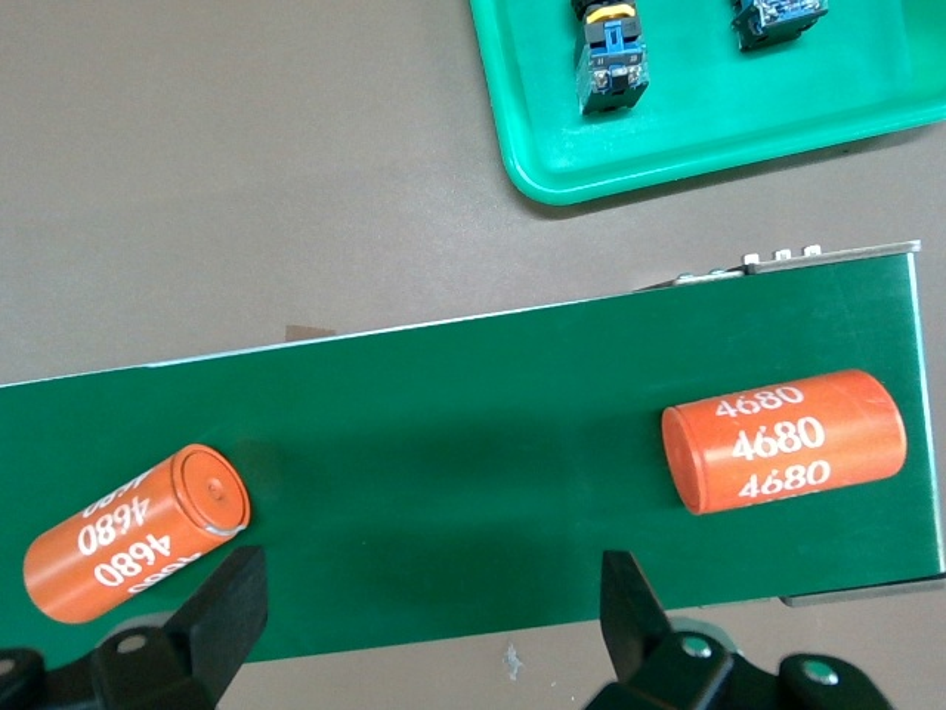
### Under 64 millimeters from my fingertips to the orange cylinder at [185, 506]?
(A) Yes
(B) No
B

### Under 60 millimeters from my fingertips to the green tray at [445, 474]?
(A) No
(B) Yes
A

